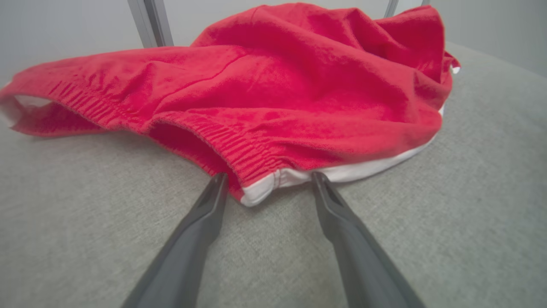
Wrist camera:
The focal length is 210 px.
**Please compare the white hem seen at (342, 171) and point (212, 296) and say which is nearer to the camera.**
point (212, 296)

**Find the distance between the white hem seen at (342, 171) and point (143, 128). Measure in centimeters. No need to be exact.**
11 cm

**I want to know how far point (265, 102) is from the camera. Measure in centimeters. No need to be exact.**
14 cm

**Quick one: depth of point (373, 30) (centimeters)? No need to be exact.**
17 cm

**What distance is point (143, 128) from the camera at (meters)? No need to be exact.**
0.11 m

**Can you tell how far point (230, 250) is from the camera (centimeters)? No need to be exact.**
9 cm

